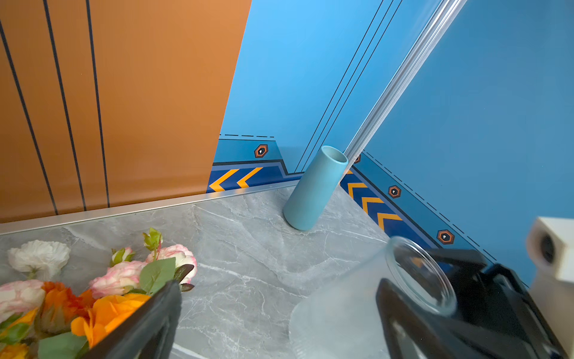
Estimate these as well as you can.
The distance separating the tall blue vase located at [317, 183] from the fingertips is 395 mm.
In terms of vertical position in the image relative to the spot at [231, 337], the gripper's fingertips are further up.
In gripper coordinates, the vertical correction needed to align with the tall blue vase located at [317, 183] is 142 mm down.
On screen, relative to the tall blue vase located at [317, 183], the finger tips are lower.
